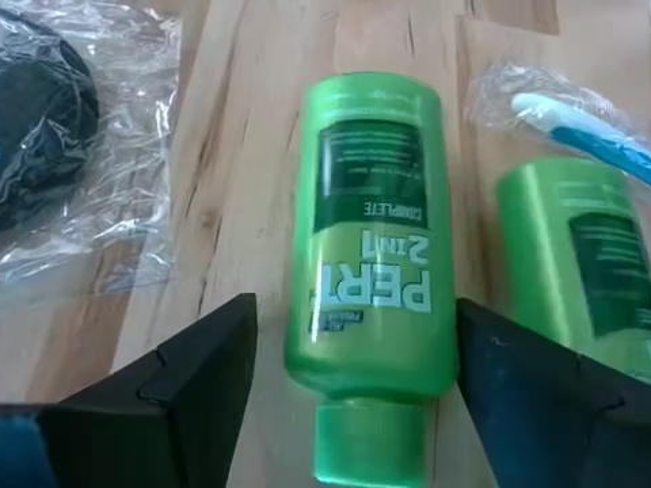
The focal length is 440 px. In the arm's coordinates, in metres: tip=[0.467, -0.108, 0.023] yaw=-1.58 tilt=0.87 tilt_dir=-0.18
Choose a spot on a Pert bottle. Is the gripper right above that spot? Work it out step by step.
Pert bottle: pixel (370, 258)
Spot straight below the gripper: (352, 323)
Offset right in the image: about -0.001 m
Offset up in the image: about 0.008 m
Image right, in the arm's axes = (cos(yaw), sin(yaw)) = (cos(-1.58), sin(-1.58)) = (-0.009, -1.000)
Image up, in the arm's axes = (-sin(yaw), cos(yaw)) = (1.000, -0.009)
Move = offset right * image right + offset up * image up = -0.001 * (-0.009, -1.000) + 0.008 * (1.000, -0.009) = (0.008, 0.001) m
Target = tip + move = (0.467, -0.108) + (0.008, 0.001) = (0.475, -0.107) m
Length of the move = sqrt(0.008^2 + 0.001^2) = 0.008 m
Lined up (within 0.02 m)? 0.008 < 0.02, so yes
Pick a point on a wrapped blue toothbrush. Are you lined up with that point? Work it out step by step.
Wrapped blue toothbrush: pixel (609, 136)
Spot straight below the gripper: (352, 323)
Offset right in the image: about 0.084 m
Offset up in the image: about 0.064 m
Image right, in the arm's axes = (cos(yaw), sin(yaw)) = (cos(-1.58), sin(-1.58)) = (-0.009, -1.000)
Image up, in the arm's axes = (-sin(yaw), cos(yaw)) = (1.000, -0.009)
Move = offset right * image right + offset up * image up = 0.084 * (-0.009, -1.000) + 0.064 * (1.000, -0.009) = (0.063, -0.085) m
Target = tip + move = (0.467, -0.108) + (0.063, -0.085) = (0.530, -0.193) m
Length of the move = sqrt(0.063^2 + (-0.085)^2) = 0.106 m
Lined up (within 0.02 m)? 0.106 >= 0.02, so no
